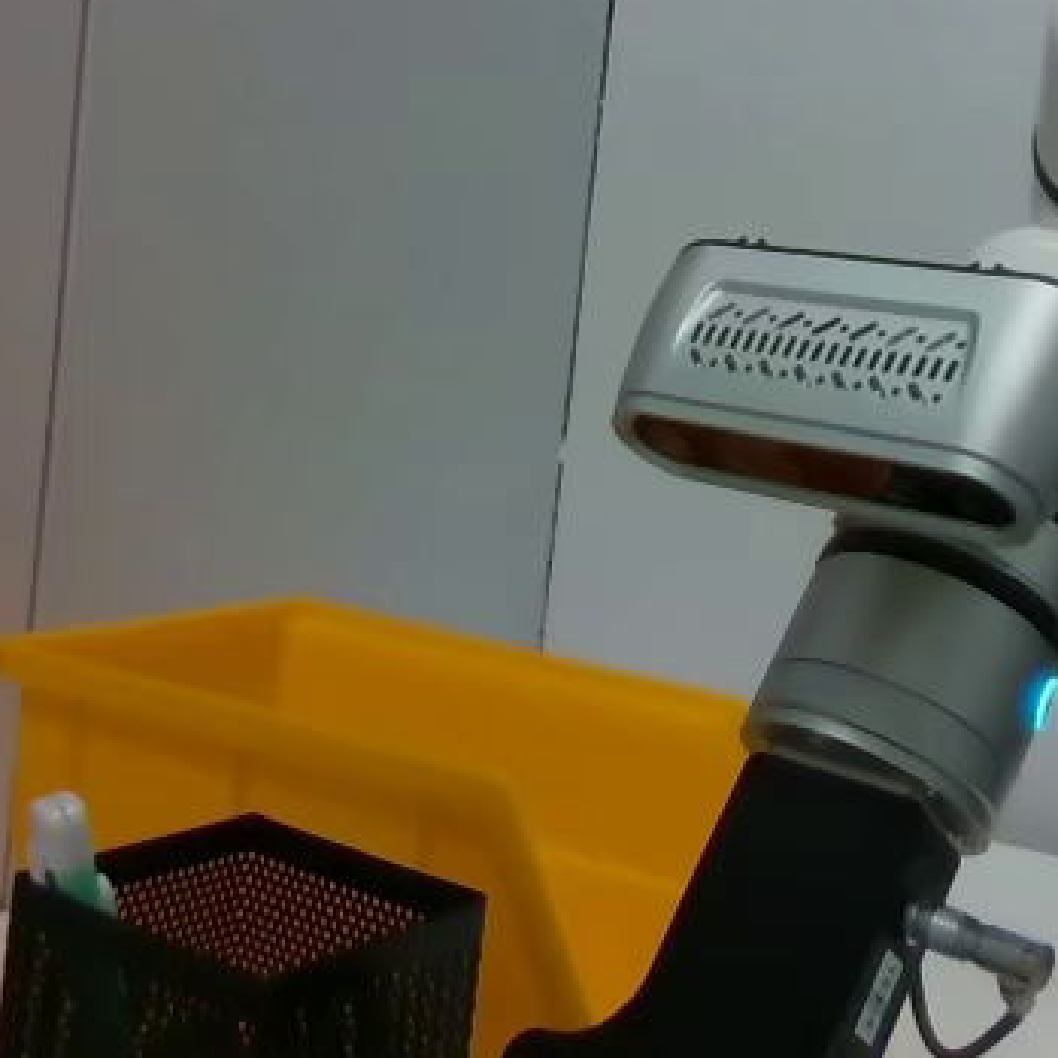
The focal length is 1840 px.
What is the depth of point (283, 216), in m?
0.75
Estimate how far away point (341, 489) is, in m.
0.81
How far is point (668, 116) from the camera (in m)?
0.98
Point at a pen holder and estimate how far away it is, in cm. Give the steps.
Location: (237, 992)
Endpoints: (4, 979), (477, 979)
Size in pixels = 477 - 4 = 473 px
Actual size ≈ 9.7 cm
Depth = focal length × actual size / size in pixels = 1840 × 9.7 / 473 = 37.7 cm
